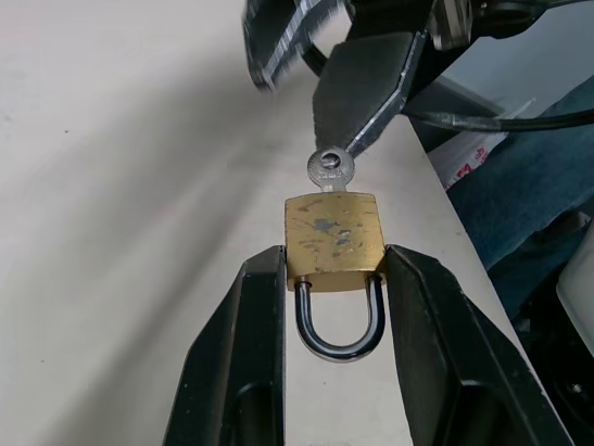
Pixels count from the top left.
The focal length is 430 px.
Which is farther away in this picture, the brass padlock located at x=335, y=243 or the spot at x=346, y=86?
The spot at x=346, y=86.
Where along the depth axis is the spot at x=342, y=220, counting from the camera? (in cm)
Approx. 10.4 cm.
Determine whether the spot at x=442, y=352 or the small silvery key located at x=330, y=168 is closer to the camera.
The spot at x=442, y=352.
Say which is more distant from the camera: the spot at x=52, y=281 or the spot at x=251, y=215.
The spot at x=251, y=215.
Determine whether the spot at x=308, y=16 or the spot at x=108, y=160 is closer to the camera.
The spot at x=308, y=16.
What is the distance between the brass padlock located at x=335, y=243 and the small silvery key located at x=330, y=168, measured point to point? (in cm)
Approx. 2.3 cm.
Q: distance between the spot at x=108, y=160 and the spot at x=251, y=215? (in cm)
Approx. 8.0 cm.
